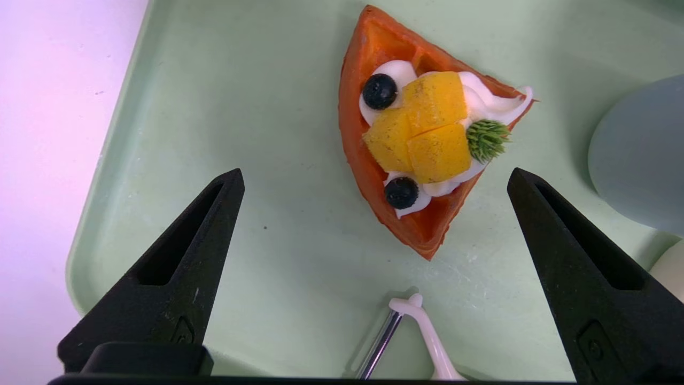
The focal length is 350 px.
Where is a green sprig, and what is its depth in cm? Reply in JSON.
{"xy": [488, 132], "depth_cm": 12.2}
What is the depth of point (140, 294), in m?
0.069
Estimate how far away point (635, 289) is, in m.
0.074
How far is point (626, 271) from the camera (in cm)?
7.7
